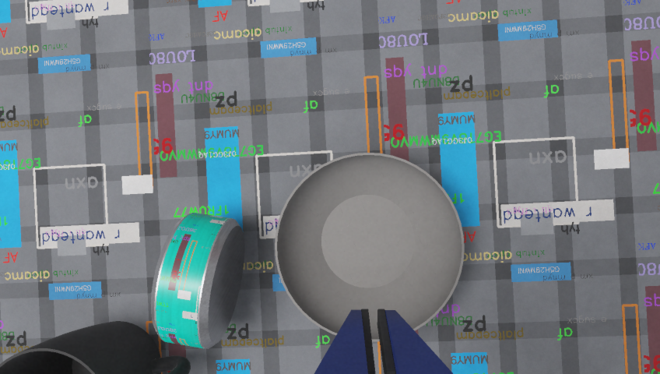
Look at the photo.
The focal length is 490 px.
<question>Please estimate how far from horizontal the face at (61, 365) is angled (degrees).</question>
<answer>82°</answer>
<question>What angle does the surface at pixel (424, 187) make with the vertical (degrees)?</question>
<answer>33°</answer>
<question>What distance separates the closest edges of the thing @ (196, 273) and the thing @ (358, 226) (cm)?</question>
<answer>2.6 cm</answer>
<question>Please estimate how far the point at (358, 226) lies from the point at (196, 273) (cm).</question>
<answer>12.5 cm</answer>
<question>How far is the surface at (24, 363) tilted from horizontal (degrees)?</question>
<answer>87°</answer>
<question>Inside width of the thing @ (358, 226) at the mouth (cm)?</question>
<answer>12.1 cm</answer>
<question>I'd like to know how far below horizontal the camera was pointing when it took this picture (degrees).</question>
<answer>86°</answer>
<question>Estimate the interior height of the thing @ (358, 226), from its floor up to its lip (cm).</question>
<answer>3.6 cm</answer>
